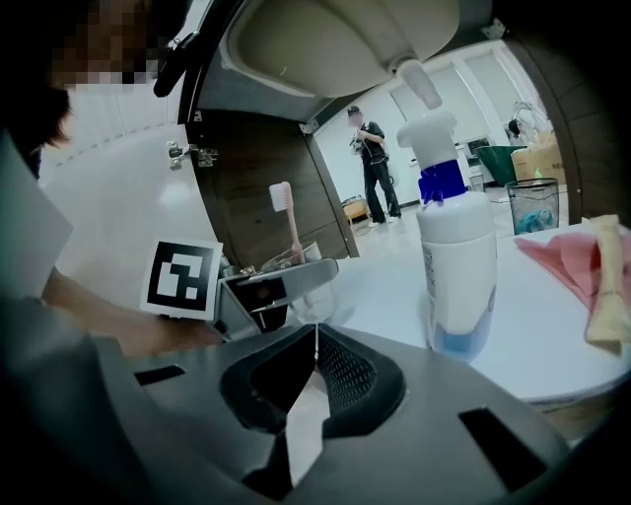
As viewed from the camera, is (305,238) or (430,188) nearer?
(430,188)

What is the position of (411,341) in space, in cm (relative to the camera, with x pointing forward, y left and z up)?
(12.0, -9.4, -9.0)

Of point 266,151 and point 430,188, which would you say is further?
point 266,151

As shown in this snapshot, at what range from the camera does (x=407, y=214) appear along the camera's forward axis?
6.782 ft

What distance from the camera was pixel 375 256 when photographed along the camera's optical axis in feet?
1.191

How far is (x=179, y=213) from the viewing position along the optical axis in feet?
0.650

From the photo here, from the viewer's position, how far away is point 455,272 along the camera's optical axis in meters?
0.063

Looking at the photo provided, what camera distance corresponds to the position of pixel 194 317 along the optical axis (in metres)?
0.091

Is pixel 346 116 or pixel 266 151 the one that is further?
pixel 346 116

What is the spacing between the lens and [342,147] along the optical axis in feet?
10.819

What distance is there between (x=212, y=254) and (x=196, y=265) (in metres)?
0.016

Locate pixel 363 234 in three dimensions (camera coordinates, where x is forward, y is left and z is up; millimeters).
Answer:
(1891, -601, 215)

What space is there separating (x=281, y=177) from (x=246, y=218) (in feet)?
0.541

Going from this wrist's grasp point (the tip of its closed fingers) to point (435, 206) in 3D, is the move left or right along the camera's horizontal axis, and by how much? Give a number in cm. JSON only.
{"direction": "right", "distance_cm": 7.1}

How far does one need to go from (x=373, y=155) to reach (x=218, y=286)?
2.206 meters

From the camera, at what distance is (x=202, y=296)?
0.322 ft

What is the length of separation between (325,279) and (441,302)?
0.334ft

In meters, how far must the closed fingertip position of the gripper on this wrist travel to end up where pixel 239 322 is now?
0.060

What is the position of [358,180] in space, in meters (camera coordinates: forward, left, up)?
(3.447, -1.026, 1.765)

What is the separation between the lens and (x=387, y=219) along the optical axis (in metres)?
1.999

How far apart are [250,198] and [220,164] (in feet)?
0.354

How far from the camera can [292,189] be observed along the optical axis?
0.406 m

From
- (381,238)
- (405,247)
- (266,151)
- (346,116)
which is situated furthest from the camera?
(346,116)

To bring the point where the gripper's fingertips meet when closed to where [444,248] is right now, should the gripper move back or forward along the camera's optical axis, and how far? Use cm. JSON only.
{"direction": "back", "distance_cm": 4.1}

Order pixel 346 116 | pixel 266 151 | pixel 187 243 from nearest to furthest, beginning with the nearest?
pixel 187 243, pixel 266 151, pixel 346 116

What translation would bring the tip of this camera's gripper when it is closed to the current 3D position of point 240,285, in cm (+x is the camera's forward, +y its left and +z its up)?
(1.3, 6.0, 2.3)

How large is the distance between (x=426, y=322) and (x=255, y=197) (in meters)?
0.387
